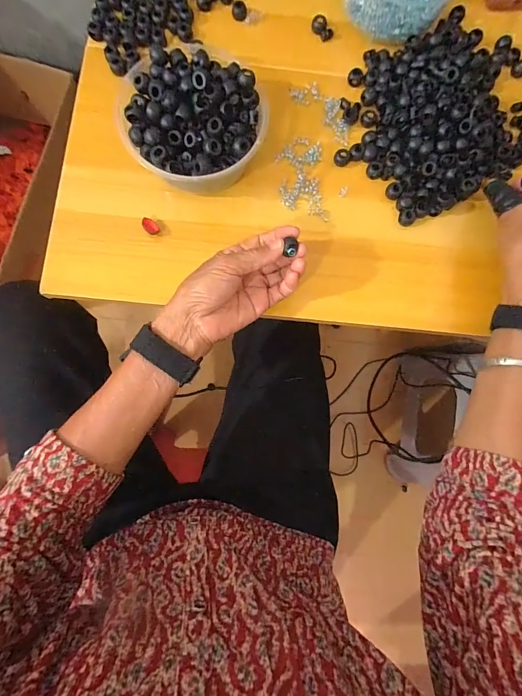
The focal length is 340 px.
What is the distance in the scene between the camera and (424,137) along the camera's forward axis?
373mm

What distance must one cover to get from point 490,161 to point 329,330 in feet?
1.725

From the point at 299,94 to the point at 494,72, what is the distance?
0.780 feet

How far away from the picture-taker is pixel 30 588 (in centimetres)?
25.1

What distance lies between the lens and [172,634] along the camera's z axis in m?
0.227

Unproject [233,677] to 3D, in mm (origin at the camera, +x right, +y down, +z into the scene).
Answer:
(-16, 199, 206)

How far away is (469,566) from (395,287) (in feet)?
0.841

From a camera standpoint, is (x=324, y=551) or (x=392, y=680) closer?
(x=392, y=680)

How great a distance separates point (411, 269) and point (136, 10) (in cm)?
43.8

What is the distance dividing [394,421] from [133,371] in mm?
688

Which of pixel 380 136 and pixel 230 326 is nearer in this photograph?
pixel 230 326

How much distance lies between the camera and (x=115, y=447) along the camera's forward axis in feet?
0.964

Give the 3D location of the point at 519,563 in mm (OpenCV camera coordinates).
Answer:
(188, 157, 248)

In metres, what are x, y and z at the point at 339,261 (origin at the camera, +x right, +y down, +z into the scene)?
(0.086, -0.095, 0.374)

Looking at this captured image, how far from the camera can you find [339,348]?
0.879m

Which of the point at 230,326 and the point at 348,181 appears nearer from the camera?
the point at 230,326

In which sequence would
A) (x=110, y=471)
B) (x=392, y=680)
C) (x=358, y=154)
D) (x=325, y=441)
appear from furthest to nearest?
(x=325, y=441), (x=358, y=154), (x=110, y=471), (x=392, y=680)

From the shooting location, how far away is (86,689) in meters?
0.186

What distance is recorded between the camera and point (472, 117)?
1.213 feet

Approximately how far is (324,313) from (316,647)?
0.913ft

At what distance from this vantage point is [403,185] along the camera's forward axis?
0.377m

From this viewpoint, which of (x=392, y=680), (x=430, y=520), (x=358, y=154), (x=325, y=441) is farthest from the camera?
(x=325, y=441)

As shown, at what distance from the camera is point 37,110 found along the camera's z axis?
84.6 centimetres
